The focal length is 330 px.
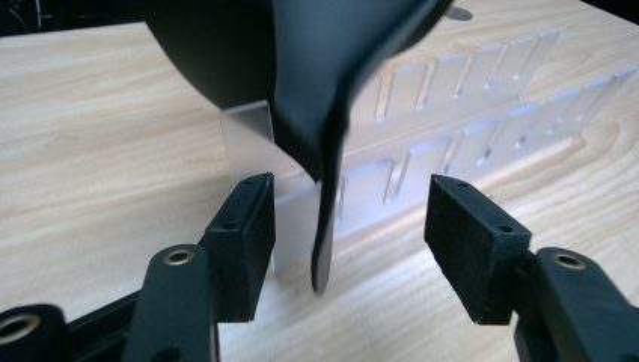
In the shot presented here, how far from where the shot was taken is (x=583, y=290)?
58 mm

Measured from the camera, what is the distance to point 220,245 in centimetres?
7.3

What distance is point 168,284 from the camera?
0.06 metres

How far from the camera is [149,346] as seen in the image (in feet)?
0.16

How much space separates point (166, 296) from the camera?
0.187 feet

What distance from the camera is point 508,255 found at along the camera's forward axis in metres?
0.07

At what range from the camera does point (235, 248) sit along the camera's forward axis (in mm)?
73
